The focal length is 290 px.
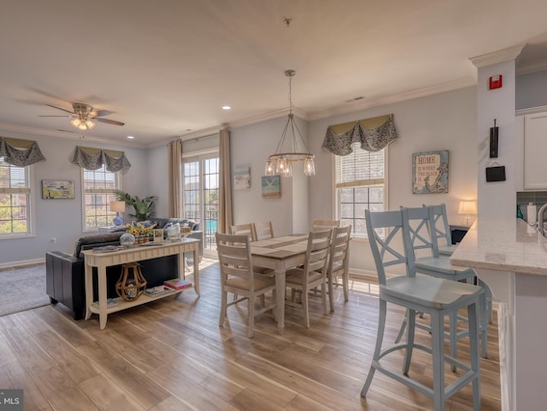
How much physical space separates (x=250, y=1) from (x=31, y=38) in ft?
6.96

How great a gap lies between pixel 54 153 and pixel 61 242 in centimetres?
197

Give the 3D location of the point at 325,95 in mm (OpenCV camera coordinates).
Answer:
(780, -1651, 4428)

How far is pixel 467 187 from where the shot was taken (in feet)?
13.2

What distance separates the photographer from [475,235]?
1627 mm

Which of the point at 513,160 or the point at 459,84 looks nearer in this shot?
the point at 513,160

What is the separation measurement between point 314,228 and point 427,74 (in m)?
2.50

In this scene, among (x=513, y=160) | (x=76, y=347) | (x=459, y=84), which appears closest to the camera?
(x=76, y=347)

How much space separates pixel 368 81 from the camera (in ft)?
13.0

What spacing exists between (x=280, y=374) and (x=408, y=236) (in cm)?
138

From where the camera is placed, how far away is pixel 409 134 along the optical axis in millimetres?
4439

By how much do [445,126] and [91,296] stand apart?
16.3 ft

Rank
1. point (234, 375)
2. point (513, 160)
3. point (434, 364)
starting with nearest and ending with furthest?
point (434, 364)
point (234, 375)
point (513, 160)

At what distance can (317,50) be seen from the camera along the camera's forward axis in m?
3.06

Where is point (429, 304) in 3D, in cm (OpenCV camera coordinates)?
(83, 52, 159)

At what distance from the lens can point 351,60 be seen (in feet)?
10.8

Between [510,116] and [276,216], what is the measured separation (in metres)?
3.49

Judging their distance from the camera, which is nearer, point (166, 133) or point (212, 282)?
point (212, 282)

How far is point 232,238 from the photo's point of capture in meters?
2.83

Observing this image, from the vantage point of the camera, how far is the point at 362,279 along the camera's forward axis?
15.5 feet

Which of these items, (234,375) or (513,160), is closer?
(234,375)

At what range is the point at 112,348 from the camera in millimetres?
2590

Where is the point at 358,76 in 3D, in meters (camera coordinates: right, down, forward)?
(1.08, -1.63, 3.77)
